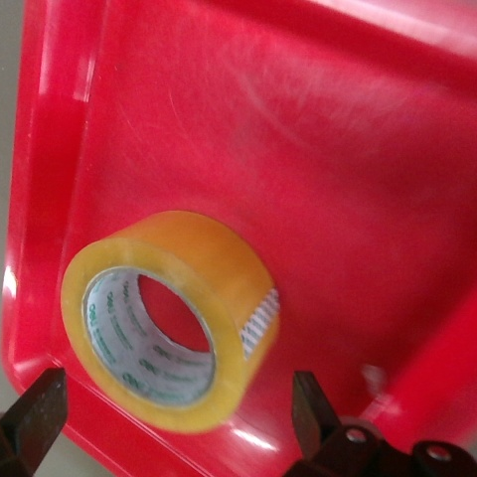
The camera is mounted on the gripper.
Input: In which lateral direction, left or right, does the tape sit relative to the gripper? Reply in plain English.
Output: Left, judging by the image.
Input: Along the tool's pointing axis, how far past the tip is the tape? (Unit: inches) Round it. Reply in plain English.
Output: 3 inches in the pointing direction.
